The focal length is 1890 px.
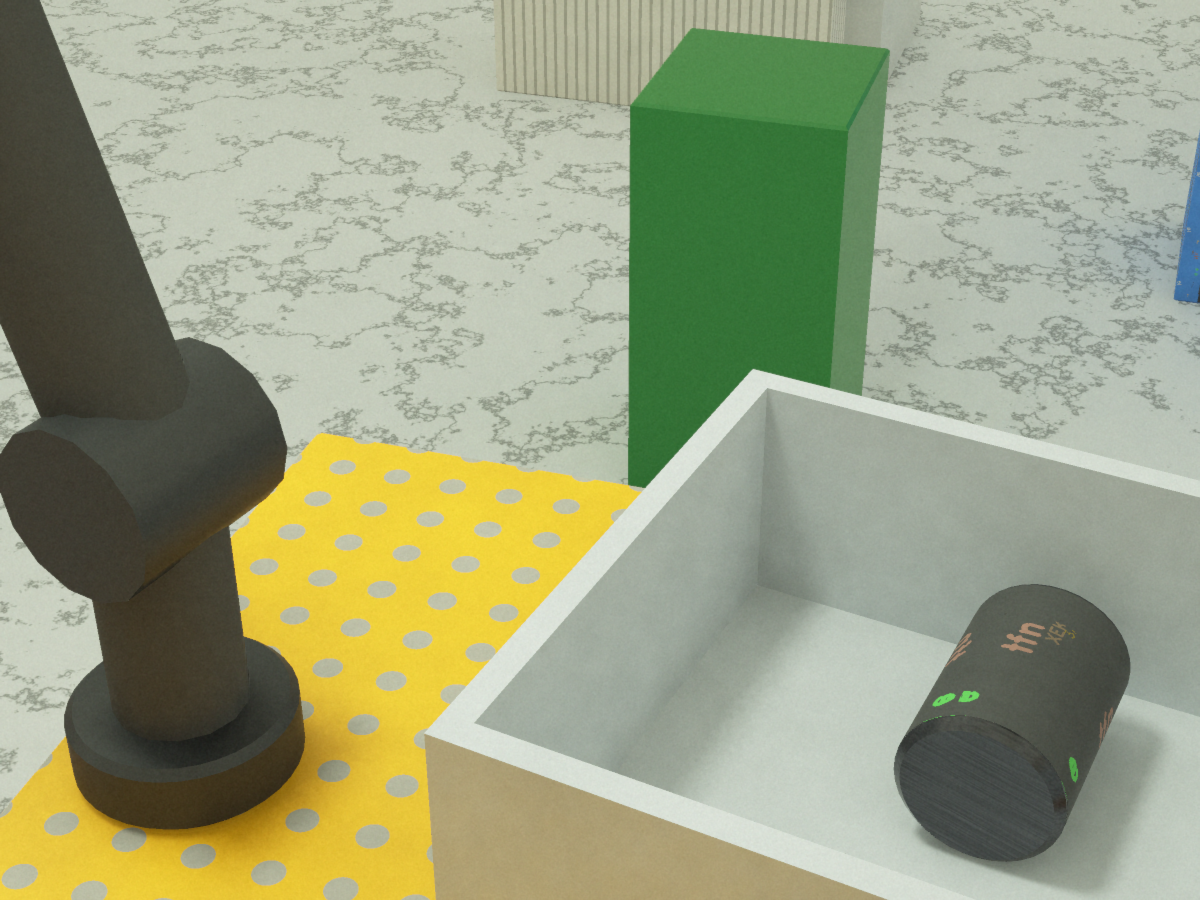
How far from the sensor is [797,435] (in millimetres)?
909

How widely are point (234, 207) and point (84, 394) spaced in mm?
2658

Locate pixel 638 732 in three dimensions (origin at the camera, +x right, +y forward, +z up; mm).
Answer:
(18, 862, -129)

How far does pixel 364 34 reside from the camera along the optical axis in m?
4.05

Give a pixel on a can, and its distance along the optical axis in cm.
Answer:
(1013,723), 76.5 cm

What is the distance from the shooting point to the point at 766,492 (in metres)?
0.93

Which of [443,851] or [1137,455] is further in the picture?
[1137,455]

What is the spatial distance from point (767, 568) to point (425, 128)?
109.34 inches

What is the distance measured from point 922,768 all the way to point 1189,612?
6.27 inches

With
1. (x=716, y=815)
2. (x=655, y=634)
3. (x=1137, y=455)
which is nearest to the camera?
(x=716, y=815)

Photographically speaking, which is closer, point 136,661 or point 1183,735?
point 136,661

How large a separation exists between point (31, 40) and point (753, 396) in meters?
0.37

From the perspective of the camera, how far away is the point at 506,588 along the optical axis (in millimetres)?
970

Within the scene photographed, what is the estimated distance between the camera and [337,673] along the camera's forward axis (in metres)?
0.91

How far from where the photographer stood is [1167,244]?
10.460ft

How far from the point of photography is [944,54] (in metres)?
3.94

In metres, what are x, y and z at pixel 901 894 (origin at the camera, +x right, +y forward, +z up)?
(0.100, 0.626, -0.147)

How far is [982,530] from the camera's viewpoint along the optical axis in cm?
88.5
